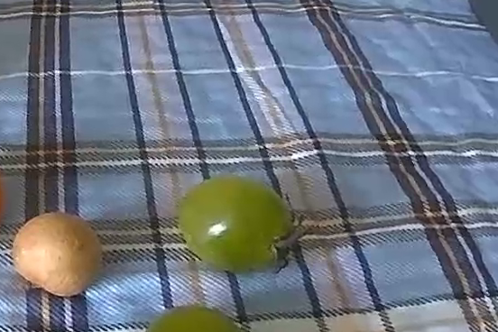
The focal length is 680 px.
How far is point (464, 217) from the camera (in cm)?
21.5
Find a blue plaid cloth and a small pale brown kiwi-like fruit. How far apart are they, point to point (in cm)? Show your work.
Blue plaid cloth: at (130, 30), depth ~ 28.2 cm
Small pale brown kiwi-like fruit: at (55, 249), depth ~ 17.6 cm
Offset across the image ~ 8.8 cm
Depth offset = 28.2 - 17.6 = 10.6 cm
Straight-line distance = sqrt(offset across the image**2 + depth offset**2) = sqrt(8.8**2 + 10.6**2) = 13.8 cm
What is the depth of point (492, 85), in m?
0.274
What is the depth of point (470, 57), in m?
0.289
